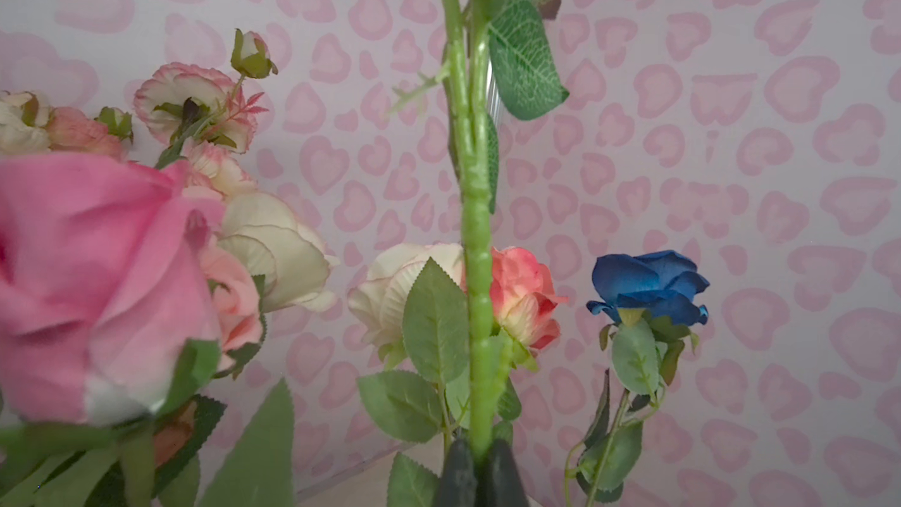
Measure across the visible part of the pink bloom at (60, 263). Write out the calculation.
Actual size ~ 5.2 cm
Endpoints: (56, 420), (63, 153)
Size in pixels = sqrt((63 - 56)**2 + (420 - 153)**2) = 267 px
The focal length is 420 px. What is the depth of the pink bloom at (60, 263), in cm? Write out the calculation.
Distance = focal length * actual size / size in pixels = 420 * 5.2 / 267 = 8.2 cm
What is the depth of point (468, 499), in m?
0.075
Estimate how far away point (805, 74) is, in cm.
50.1
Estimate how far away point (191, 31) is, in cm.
47.0
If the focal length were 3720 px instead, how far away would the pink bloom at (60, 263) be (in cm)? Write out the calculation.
Distance = focal length * actual size / size in pixels = 3720 * 5.2 / 267 = 72.4 cm
